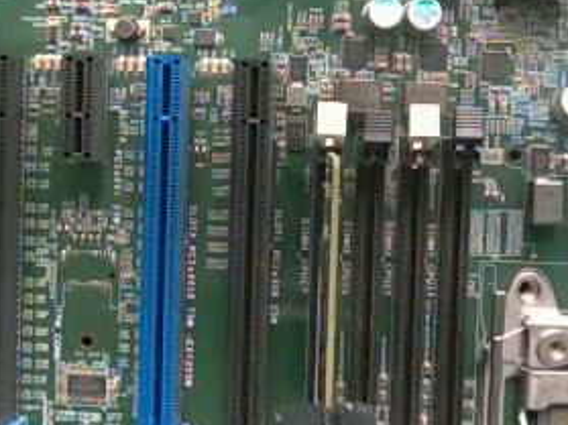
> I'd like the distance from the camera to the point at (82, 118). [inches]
About 7.3 inches.
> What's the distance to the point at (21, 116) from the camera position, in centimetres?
About 19.3 centimetres.
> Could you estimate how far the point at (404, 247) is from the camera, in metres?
About 0.193 metres.
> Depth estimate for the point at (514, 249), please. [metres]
About 0.194 metres.
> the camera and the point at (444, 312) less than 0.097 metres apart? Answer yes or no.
No.
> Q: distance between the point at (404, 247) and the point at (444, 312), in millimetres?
About 18 millimetres.
